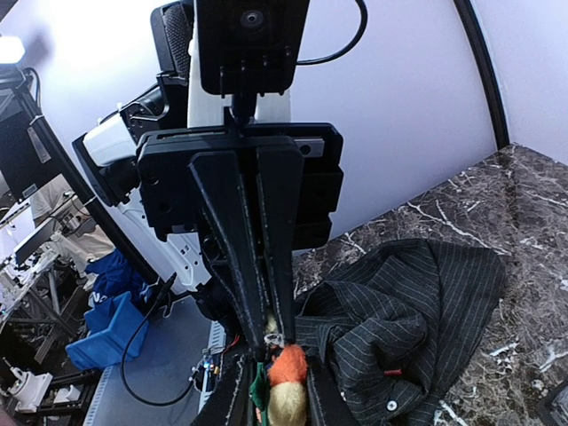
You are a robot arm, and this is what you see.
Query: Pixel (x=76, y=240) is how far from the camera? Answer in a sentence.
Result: Pixel (x=76, y=240) sits 0.854m from the camera.
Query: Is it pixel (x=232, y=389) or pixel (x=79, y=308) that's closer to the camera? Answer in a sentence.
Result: Of pixel (x=232, y=389) and pixel (x=79, y=308), the shallower in depth is pixel (x=232, y=389).
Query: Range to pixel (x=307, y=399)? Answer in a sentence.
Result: The picture puts pixel (x=307, y=399) at a depth of 0.075m.
